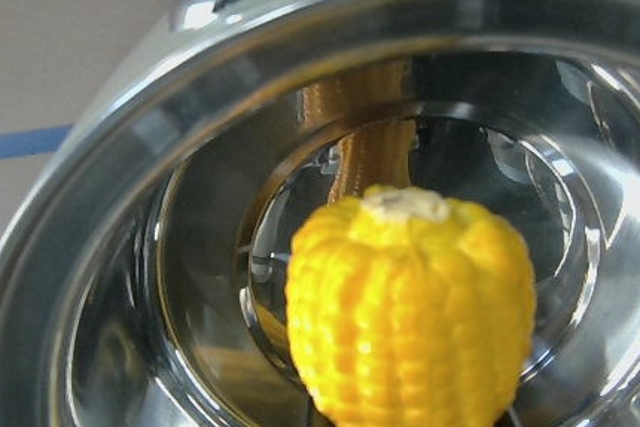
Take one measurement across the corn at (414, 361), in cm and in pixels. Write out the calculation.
Actual size ≈ 4.5 cm
Endpoints: (293, 361), (523, 361)
Size in pixels = 523 - 293 = 230 px
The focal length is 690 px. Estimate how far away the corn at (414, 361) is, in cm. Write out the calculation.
Distance = focal length × actual size / size in pixels = 690 × 4.5 / 230 = 13.5 cm
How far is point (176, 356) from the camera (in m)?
0.238
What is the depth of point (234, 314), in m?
0.253
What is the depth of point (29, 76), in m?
0.264
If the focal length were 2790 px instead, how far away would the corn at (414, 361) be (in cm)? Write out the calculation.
Distance = focal length × actual size / size in pixels = 2790 × 4.5 / 230 = 54.6 cm
